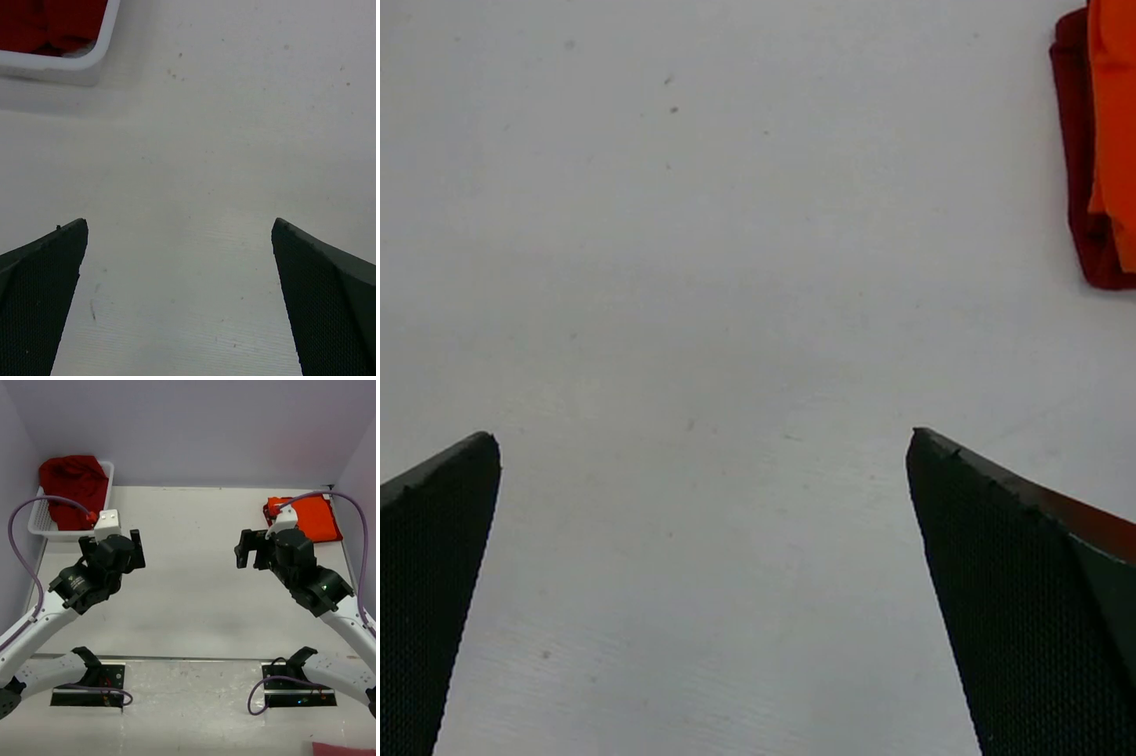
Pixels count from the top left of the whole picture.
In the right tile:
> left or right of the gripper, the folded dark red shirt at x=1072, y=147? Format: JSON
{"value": "right"}
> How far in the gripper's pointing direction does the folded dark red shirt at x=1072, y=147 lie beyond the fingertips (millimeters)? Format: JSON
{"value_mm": 299}
